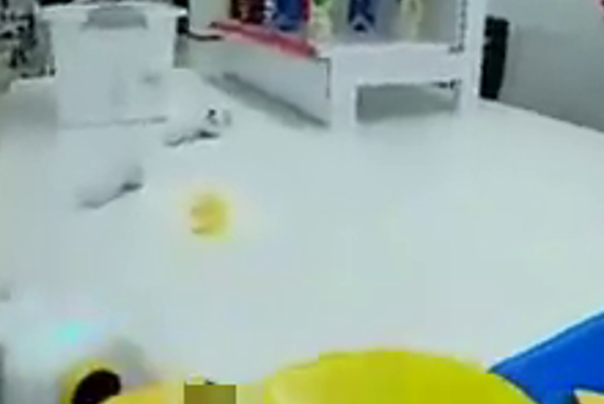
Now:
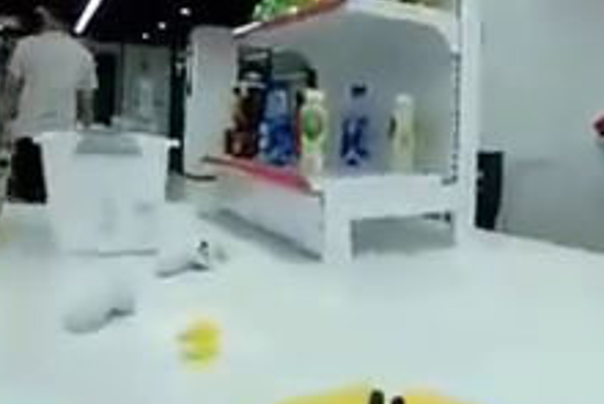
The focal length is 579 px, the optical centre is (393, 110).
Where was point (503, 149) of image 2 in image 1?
[510, 19]
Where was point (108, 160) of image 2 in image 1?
[115, 34]
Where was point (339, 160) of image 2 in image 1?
[346, 26]
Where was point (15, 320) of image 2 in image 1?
[28, 201]
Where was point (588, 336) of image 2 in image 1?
[585, 219]
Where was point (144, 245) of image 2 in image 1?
[152, 114]
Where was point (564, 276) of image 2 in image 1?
[564, 154]
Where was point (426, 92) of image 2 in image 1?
out of view
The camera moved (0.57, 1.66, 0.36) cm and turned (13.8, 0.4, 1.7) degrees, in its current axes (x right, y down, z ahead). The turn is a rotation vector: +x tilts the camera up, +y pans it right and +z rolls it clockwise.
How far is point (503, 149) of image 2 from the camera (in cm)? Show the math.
Same point in image 1: (510, 19)
Lens distortion: small
Corrected for the turn = (510, 19) rotated by (-13.8, -0.4, -1.7) degrees = (504, 156)
Disparity in y = 156 - 149 = 7 px, too small to triangulate
Estimated depth ≈ 305.5 cm
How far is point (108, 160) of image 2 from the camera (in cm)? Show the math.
Same point in image 1: (115, 34)
Lens distortion: too large to triangulate
Estimated depth ≈ 102.4 cm
